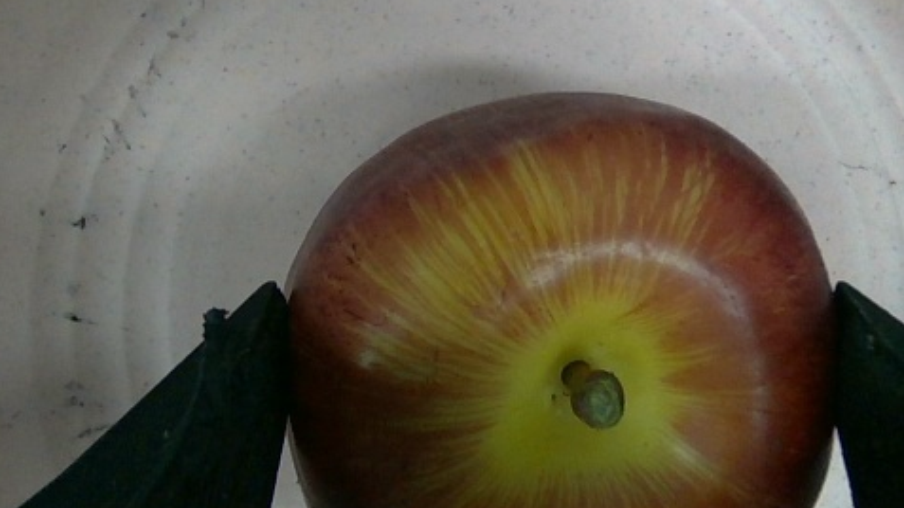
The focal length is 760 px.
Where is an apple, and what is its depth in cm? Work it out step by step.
Position in the image: (561, 302)
Edges: (294, 356), (832, 356)
Span in the image = 832 - 294 = 538 px
True span ≈ 6.6 cm
Distance = focal length × true span / span in the image = 760 × 6.6 / 538 = 9.3 cm
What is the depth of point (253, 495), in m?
0.08
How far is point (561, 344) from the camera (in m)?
0.09
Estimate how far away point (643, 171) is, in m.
0.09
